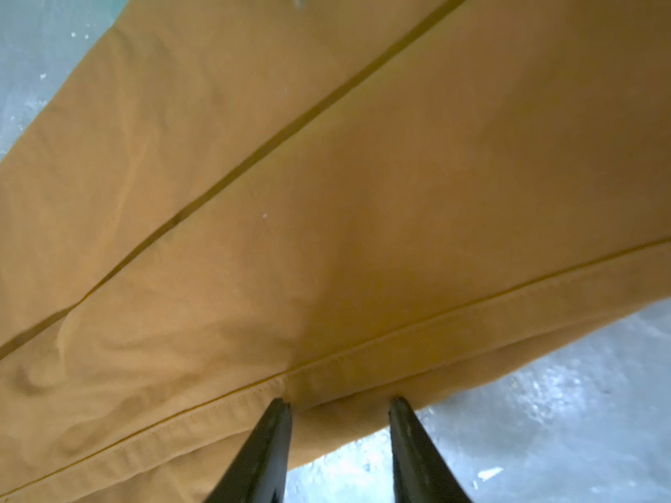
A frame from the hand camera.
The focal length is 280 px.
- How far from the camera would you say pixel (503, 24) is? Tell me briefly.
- 85 millimetres from the camera.
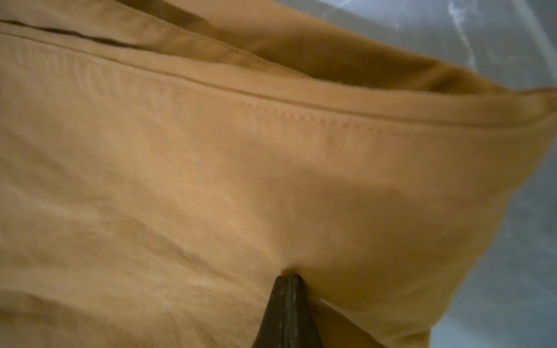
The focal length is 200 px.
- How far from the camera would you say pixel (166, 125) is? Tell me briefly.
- 89 millimetres from the camera.
